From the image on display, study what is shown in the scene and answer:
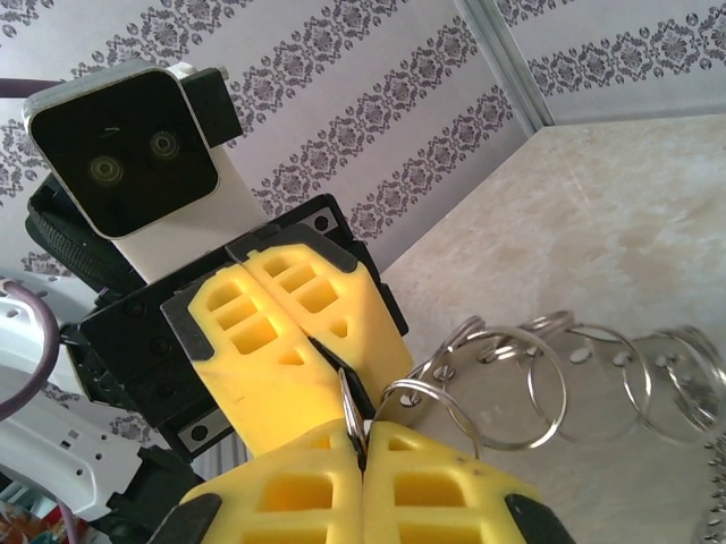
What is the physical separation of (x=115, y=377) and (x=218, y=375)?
6.3cm

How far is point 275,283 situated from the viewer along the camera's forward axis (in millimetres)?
124

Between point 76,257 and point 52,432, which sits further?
point 52,432

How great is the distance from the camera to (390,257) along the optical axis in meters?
0.809

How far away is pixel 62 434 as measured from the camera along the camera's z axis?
0.389m

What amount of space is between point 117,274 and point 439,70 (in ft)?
2.260

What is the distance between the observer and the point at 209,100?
0.472ft

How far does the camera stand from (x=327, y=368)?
0.095m

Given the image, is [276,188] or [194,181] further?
[276,188]

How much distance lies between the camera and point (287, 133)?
27.71 inches

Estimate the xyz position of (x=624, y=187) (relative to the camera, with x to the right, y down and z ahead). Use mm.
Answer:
(306, -105, 519)

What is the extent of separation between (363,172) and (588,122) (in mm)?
386

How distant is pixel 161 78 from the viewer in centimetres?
12.9

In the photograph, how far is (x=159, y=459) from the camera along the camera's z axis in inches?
17.31

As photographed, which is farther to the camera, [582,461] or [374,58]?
[374,58]

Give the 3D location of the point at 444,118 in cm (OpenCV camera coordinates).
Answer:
(14.1, -27.7, 77.7)

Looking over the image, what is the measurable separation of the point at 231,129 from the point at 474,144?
723 mm
